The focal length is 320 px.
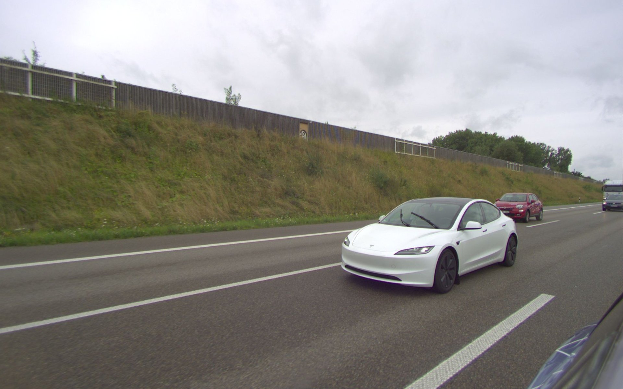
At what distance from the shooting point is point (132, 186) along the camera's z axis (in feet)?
49.8

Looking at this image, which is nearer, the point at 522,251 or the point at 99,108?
the point at 522,251

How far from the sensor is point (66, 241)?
9756 mm

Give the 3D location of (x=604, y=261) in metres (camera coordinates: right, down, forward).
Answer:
(6.59, 1.51, 7.14)

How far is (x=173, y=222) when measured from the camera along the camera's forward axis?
14.4 meters

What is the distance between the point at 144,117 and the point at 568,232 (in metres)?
22.6

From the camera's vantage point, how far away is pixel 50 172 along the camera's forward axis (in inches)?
540

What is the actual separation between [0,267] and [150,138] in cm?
1449

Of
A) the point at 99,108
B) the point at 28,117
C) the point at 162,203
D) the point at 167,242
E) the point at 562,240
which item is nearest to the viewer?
the point at 167,242

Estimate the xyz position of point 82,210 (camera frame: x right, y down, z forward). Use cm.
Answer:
(-913, 78, 1306)

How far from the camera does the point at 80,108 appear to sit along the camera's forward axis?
19.1 metres

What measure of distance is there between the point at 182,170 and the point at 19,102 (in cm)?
897

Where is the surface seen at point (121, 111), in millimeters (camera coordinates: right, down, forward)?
(-11868, -4849, 20543)

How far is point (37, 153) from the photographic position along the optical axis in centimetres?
1465

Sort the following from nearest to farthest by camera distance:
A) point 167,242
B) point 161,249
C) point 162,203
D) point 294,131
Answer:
point 161,249
point 167,242
point 162,203
point 294,131

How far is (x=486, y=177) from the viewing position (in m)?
50.3

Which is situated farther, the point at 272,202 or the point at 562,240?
the point at 272,202

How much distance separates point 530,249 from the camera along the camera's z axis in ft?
27.8

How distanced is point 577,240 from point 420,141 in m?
37.1

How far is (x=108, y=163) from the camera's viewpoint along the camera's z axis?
1652 centimetres

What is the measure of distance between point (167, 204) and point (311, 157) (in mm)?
12831

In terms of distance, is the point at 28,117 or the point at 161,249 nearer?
the point at 161,249

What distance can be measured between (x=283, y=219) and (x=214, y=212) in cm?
349
